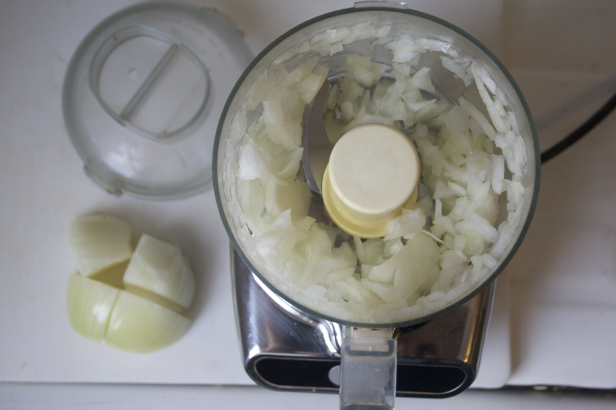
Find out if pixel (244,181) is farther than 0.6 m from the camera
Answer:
Nope.
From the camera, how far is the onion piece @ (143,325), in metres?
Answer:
Approximately 0.361 m.
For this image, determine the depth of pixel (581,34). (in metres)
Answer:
Approximately 0.385 m.
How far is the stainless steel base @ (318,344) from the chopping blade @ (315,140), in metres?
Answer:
Approximately 0.124 m.
